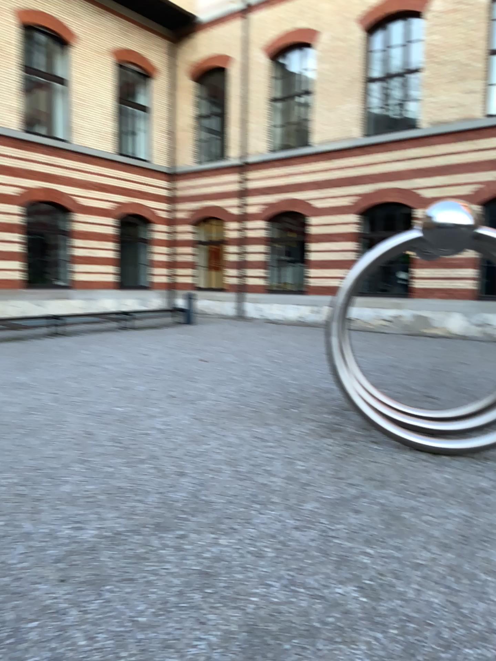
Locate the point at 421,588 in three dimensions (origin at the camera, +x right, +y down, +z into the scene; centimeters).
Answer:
(87, 132, 272)

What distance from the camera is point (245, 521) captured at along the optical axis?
3.38 meters

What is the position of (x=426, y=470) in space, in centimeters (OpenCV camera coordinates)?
(143, 117, 435)

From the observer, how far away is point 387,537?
3.23 m

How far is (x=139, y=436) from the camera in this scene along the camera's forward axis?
494 cm

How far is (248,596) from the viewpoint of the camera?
2.64 metres

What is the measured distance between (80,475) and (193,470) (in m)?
0.84

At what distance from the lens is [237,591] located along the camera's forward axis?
267 cm

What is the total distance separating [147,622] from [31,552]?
91cm

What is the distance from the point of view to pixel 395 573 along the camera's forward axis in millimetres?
2848

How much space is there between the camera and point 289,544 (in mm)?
3117

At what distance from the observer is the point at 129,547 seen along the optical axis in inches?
120

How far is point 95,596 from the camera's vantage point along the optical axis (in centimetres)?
260

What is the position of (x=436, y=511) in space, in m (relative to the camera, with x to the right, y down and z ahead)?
(1.25, 1.24, 3.59)
